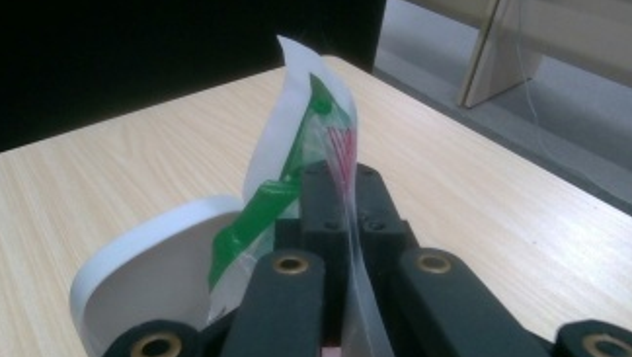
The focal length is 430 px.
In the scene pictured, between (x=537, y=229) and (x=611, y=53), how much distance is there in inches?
53.55

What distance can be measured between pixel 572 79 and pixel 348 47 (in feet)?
4.795

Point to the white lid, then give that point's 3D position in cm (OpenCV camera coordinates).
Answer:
(147, 262), at (-5.4, 2.7, 13.5)

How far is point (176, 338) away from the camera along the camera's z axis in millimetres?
58

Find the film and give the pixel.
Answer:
[303, 127]

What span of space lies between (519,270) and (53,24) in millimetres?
648

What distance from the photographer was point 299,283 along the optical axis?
0.066 metres

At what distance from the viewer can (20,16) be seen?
0.538 metres

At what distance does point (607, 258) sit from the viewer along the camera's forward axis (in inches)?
15.40

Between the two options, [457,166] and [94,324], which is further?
[457,166]

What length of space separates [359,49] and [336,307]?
1352 mm

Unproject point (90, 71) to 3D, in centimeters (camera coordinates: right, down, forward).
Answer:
(-35.0, -16.7, 63.5)

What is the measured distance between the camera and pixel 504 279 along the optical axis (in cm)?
36.1

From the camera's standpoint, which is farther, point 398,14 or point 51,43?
point 398,14

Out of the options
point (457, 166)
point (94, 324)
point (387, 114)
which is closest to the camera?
point (94, 324)

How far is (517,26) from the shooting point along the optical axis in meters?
1.603

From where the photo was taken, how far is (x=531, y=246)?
39.3 centimetres

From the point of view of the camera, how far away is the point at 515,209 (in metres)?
0.429

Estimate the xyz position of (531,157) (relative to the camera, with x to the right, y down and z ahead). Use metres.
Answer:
(0.819, -0.083, 1.648)
